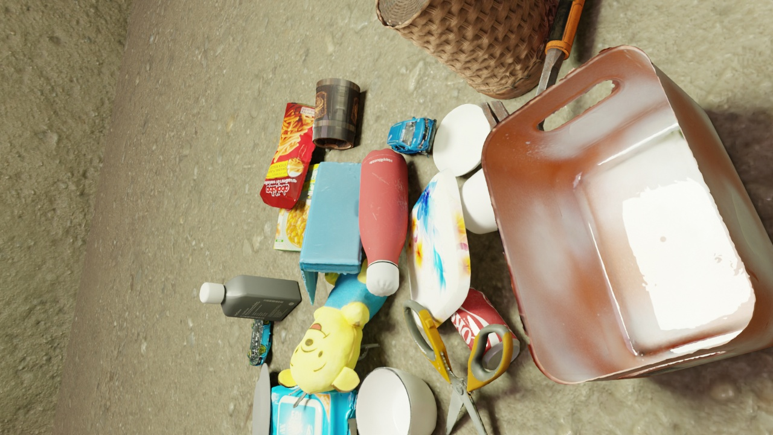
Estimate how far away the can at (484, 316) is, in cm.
67.8
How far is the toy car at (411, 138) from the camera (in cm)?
83.5
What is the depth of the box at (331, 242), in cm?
89.2
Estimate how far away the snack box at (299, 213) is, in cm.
107.7
